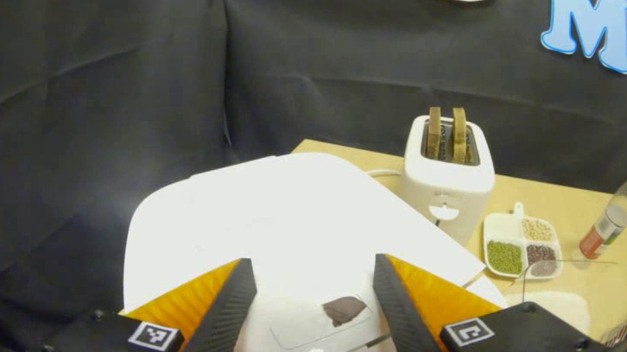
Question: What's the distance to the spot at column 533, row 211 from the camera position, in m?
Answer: 0.460 m

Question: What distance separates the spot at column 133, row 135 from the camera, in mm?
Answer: 622 mm

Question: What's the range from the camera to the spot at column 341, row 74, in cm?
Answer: 70.1 cm

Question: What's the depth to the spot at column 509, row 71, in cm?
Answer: 52.2 cm

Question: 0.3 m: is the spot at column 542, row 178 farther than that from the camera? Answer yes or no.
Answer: Yes

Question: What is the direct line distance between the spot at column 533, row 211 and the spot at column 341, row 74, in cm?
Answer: 63.1 cm

